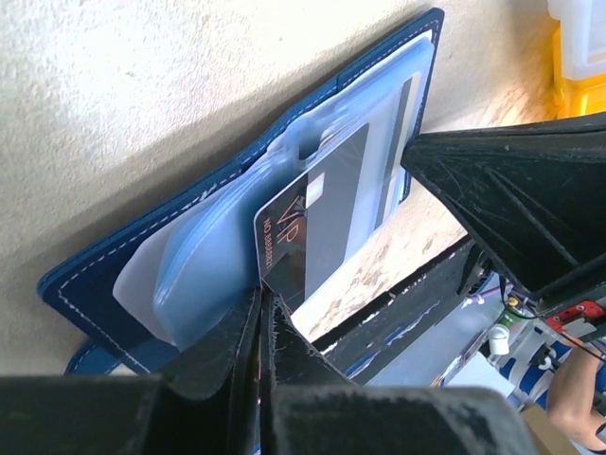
Question: Checking: how far is point column 231, row 366 from my camera right now (inches)?
Answer: About 3.1 in.

Question: How far does point column 29, row 292 lie from the point of view of this shot (inches)?
Answer: About 4.0 in.

Question: In terms of distance to the camera, which is greater: point column 197, row 44 or point column 286, row 154?
Answer: Point column 286, row 154.

Question: Point column 214, row 187 is it farther from camera than point column 464, row 54? Write 1 for yes and 0 for no.
Answer: 0

